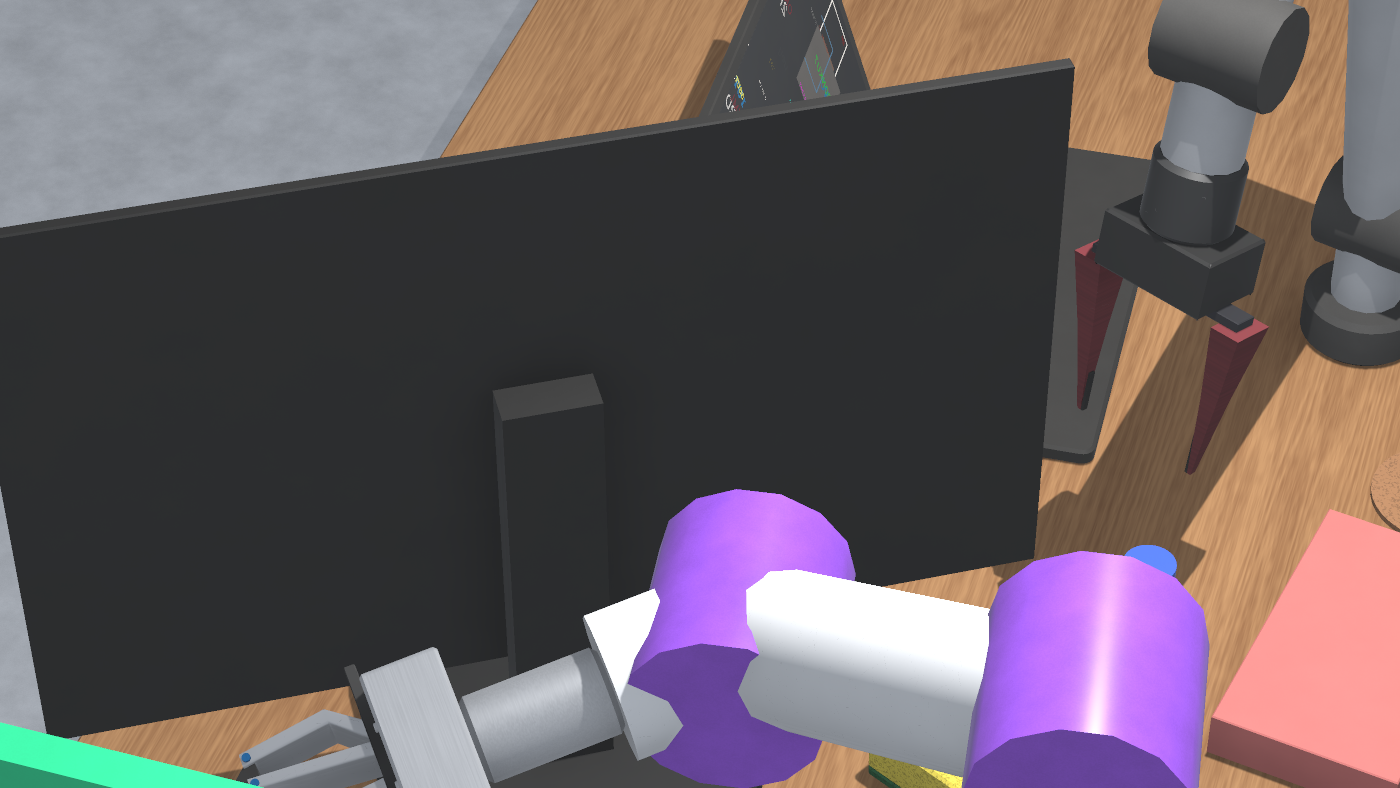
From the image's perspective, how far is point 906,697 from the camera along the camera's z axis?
5.214 ft

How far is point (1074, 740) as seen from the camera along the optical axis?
4.862ft

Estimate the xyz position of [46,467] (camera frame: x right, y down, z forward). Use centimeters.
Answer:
(-34.1, 3.8, 181.8)

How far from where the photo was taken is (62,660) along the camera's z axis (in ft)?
6.267

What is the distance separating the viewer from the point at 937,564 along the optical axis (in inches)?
80.21

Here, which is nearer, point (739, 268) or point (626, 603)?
point (626, 603)

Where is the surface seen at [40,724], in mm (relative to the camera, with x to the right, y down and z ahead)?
(-573, 287, 3027)

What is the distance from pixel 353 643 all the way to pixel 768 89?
1.725 feet

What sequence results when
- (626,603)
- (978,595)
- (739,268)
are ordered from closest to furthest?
1. (626,603)
2. (739,268)
3. (978,595)

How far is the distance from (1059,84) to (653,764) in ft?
1.566

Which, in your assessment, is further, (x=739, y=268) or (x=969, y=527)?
(x=969, y=527)

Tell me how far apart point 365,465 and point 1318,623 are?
1.946 feet

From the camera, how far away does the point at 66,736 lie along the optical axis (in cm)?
194.9

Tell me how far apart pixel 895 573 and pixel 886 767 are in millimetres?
113

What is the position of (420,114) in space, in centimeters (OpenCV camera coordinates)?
(-29.6, -29.6, 368.3)

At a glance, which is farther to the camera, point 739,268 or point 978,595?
point 978,595

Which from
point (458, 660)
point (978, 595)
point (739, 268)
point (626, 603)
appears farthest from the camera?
point (978, 595)

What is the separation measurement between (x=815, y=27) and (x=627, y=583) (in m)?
0.541

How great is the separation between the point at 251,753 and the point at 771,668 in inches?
10.56

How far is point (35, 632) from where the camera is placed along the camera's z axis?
1.892m

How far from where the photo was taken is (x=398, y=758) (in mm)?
1705

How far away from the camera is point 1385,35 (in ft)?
6.881

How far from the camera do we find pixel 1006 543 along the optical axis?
204.1 cm
